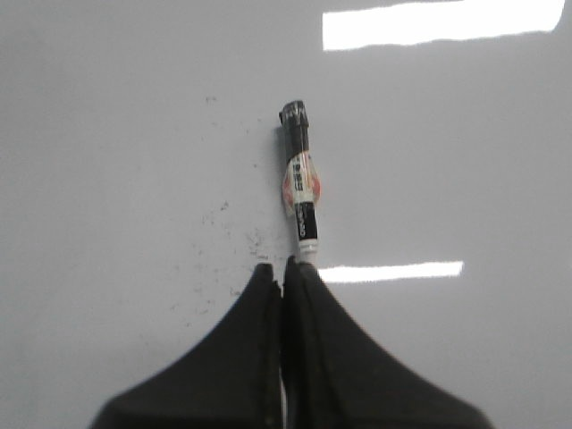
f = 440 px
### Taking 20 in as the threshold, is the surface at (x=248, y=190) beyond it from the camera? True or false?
false

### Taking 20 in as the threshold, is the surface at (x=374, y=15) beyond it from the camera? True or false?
false

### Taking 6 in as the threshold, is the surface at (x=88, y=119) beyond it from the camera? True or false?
true

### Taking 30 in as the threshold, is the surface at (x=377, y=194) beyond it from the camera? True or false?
false

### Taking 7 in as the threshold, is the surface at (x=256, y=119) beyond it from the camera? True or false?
true

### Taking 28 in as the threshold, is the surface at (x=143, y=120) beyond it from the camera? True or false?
false

